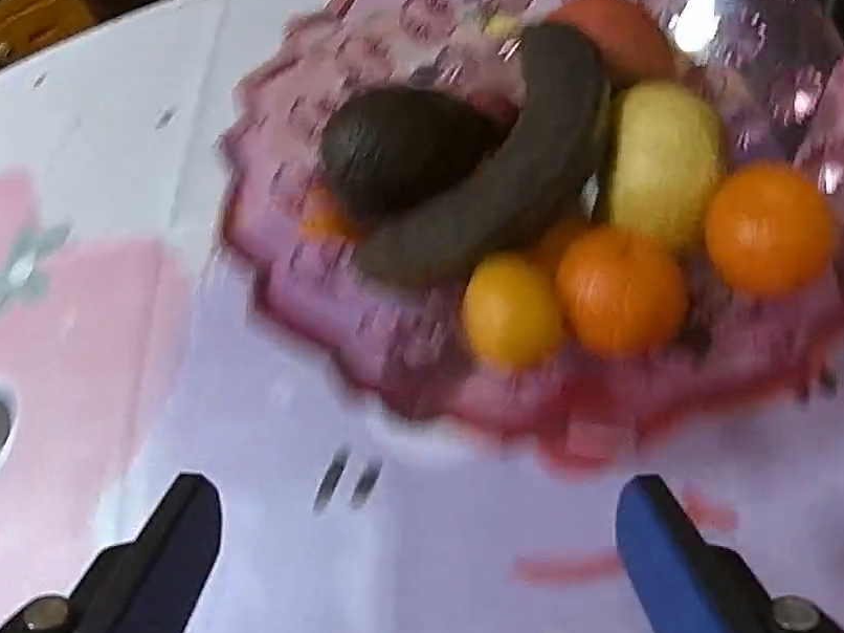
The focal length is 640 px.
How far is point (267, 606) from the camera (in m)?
0.23
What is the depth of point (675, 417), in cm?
16.3
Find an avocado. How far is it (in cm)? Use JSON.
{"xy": [395, 146], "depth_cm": 23.7}
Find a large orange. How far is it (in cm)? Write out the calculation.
Pixel: (511, 311)
Opposite edges: (496, 255), (524, 368)
Apparent span = sqrt((524 - 496)**2 + (368 - 255)**2) = 116 px
Physical span ~ 3.8 cm
Distance from the camera = focal length * physical span / apparent span = 640 * 3.8 / 116 = 21.0 cm
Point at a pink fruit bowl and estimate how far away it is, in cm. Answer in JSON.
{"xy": [442, 18], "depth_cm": 30.9}
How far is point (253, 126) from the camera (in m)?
0.26
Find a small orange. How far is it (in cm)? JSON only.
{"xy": [773, 231], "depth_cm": 18.0}
